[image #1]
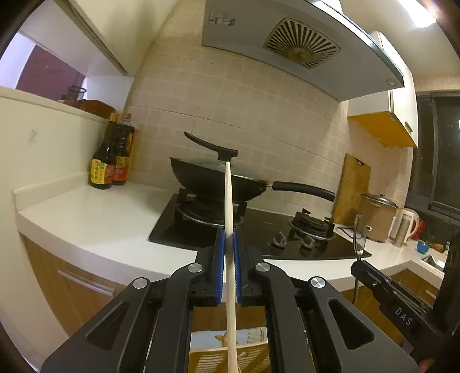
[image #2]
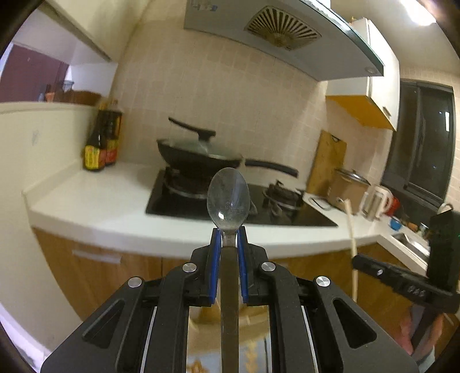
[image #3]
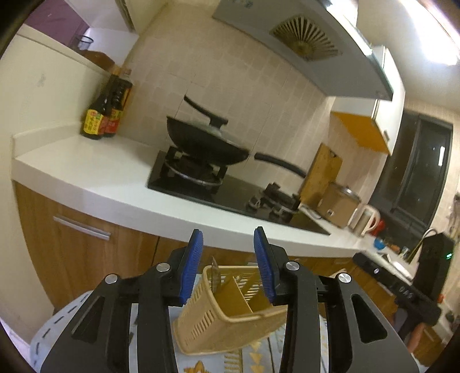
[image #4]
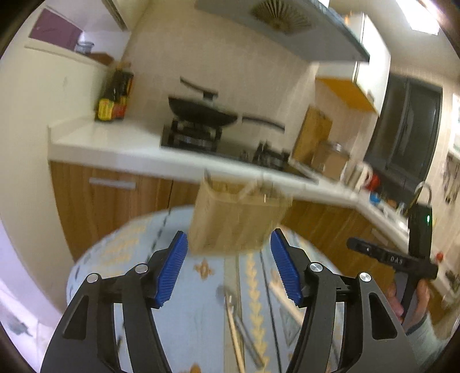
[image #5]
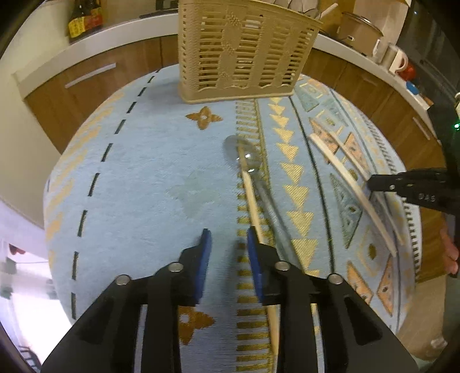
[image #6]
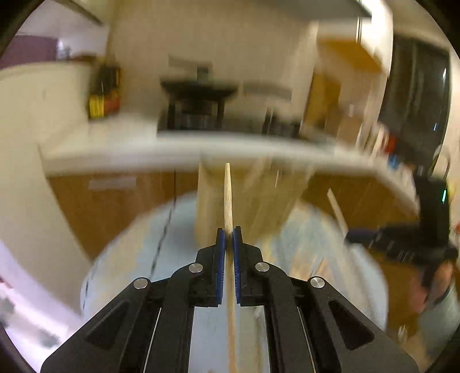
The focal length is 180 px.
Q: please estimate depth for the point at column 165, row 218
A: Around 35.2 centimeters.
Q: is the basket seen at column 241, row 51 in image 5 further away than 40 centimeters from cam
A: No.
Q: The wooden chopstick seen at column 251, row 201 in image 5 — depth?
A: Around 15.2 centimeters.
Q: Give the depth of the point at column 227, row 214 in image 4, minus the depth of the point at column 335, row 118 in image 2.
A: -74.2 centimeters.
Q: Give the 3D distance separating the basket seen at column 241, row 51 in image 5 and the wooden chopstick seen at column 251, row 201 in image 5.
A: Around 17.3 centimeters.
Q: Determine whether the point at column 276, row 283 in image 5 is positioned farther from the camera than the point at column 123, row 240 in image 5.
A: No.
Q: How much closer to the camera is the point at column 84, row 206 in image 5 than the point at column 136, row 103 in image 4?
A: 66.4 centimeters.
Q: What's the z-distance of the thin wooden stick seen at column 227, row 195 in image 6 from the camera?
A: Around 14.6 centimeters.
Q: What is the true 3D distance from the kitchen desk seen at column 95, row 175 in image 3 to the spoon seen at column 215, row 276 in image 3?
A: Around 31.3 centimeters.
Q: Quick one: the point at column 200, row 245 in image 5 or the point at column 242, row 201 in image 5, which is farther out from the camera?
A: The point at column 242, row 201 in image 5.
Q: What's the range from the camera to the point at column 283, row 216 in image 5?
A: Around 15.1 centimeters.
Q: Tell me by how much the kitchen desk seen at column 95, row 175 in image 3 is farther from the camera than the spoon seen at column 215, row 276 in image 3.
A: Around 10.3 centimeters.
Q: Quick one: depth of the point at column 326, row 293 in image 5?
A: Around 6.0 centimeters.
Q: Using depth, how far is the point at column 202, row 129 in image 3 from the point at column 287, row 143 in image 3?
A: Around 72.1 centimeters.
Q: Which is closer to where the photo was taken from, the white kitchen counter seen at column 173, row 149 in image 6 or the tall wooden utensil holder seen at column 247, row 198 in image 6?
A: The tall wooden utensil holder.
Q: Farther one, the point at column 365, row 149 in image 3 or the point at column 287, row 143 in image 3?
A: The point at column 365, row 149 in image 3.
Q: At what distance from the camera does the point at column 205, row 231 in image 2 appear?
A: Around 41.8 centimeters.
